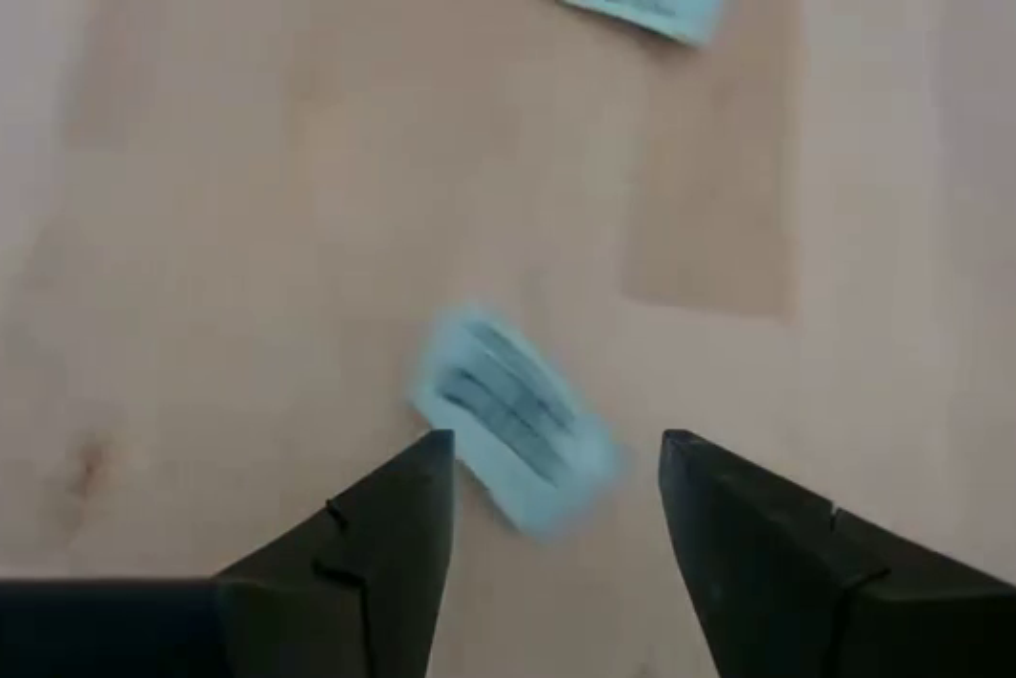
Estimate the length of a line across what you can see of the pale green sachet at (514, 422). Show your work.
Physical span ≈ 5.4 cm
Endpoints: (433, 324), (585, 507)
Span in pixels = √((585 - 433)² + (507 - 324)²) = 238 px
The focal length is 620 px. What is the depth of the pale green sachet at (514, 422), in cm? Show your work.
Depth = focal length · physical span / span in pixels = 620 · 5.4 / 238 = 14.1 cm
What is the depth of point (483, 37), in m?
0.168
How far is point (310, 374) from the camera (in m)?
0.139
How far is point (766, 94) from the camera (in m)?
0.178
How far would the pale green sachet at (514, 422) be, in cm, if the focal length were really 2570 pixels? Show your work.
Depth = focal length · physical span / span in pixels = 2570 · 5.4 / 238 = 58.3 cm
